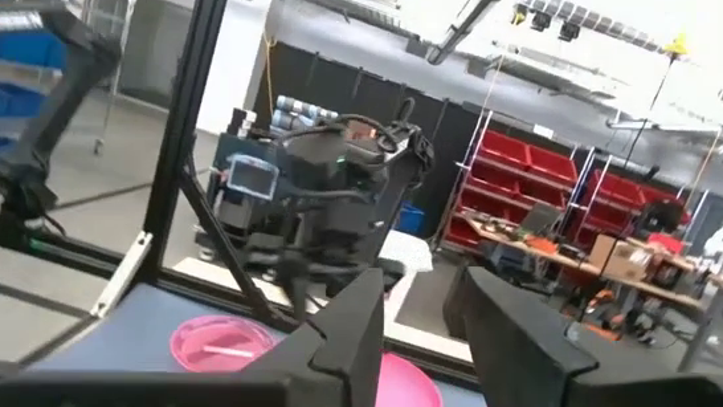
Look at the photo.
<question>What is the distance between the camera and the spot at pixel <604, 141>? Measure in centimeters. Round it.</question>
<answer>443 centimeters</answer>
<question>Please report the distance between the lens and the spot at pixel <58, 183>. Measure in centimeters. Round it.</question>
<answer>307 centimeters</answer>
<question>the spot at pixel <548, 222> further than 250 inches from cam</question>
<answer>no</answer>
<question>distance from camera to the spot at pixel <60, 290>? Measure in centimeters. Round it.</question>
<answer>201 centimeters</answer>
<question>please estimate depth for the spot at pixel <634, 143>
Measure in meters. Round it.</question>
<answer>4.36 meters</answer>
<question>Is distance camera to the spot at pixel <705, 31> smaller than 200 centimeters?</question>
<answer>no</answer>
